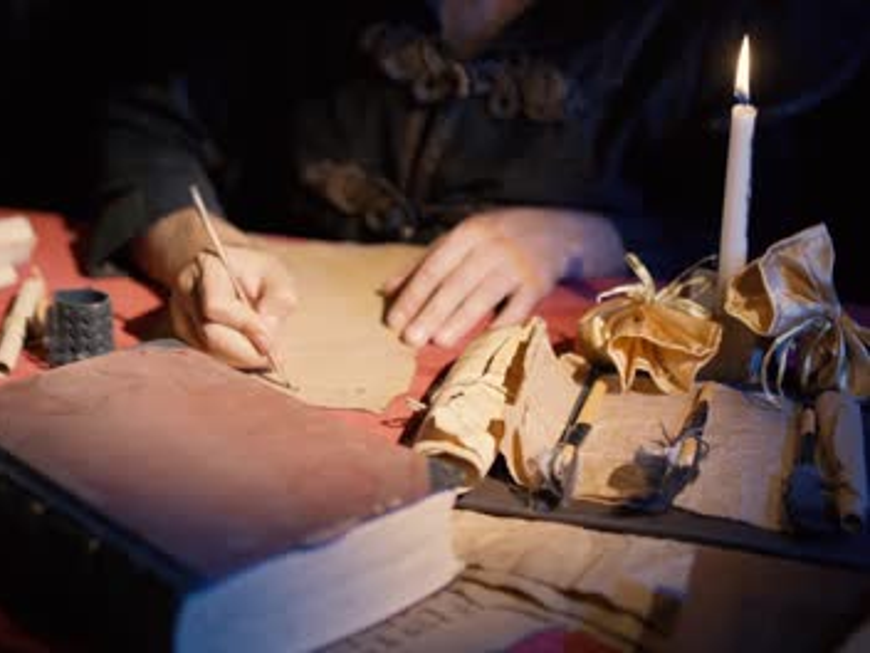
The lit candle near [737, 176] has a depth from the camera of 4.6 feet.
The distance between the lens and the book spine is 3.7 feet.
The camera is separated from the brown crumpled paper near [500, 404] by 4.3 feet.
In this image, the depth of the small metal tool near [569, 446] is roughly 4.1 feet.
